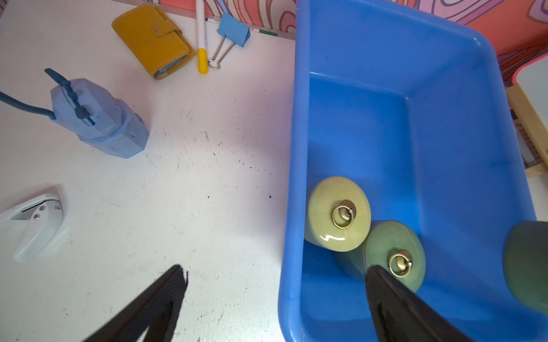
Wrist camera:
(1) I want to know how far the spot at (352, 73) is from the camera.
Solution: 358mm, roughly.
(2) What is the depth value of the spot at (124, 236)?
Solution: The depth is 249mm.
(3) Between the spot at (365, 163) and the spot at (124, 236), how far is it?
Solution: That's roughly 381mm.
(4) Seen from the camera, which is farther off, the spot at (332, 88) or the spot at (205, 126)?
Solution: Farther: the spot at (332, 88)
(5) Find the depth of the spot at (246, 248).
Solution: That's 274mm.
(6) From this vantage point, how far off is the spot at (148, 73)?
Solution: It's roughly 304mm from the lens.
